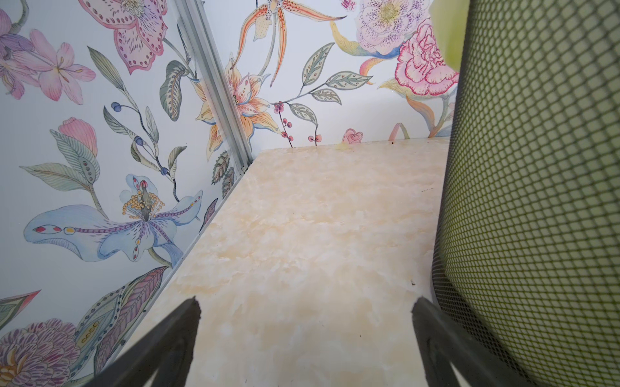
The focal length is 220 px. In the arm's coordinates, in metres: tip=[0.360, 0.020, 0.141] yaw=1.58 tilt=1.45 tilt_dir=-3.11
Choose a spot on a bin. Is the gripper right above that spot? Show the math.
Bin: pixel (536, 201)
Spot straight below the gripper: below the picture
Gap right in the picture ~ 0.113 m
Gap up in the picture ~ 0.031 m
Picture right, in the arm's axes = (cos(yaw), sin(yaw)) = (cos(1.58), sin(1.58)) = (-0.009, 1.000)
Picture up, in the arm's axes = (-sin(yaw), cos(yaw)) = (-1.000, -0.009)
Move = gap right * picture right + gap up * picture up = 0.113 * (-0.009, 1.000) + 0.031 * (-1.000, -0.009) = (-0.032, 0.113) m
Target = tip + move = (0.360, 0.020) + (-0.032, 0.113) = (0.328, 0.133) m
Distance to move = sqrt((-0.032)**2 + 0.113**2) = 0.117 m
Lined up (within 0.02 m)? 0.117 >= 0.02, so no
